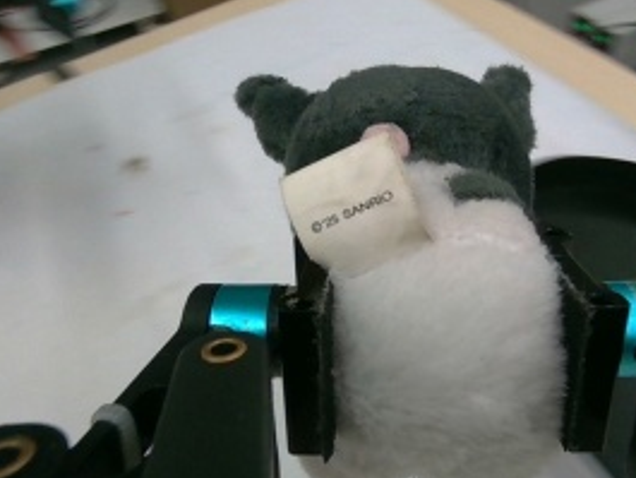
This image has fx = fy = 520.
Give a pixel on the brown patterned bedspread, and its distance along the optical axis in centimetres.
Not in this picture

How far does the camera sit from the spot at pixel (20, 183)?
46.5 centimetres

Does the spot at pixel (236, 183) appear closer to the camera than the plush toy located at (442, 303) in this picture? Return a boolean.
False

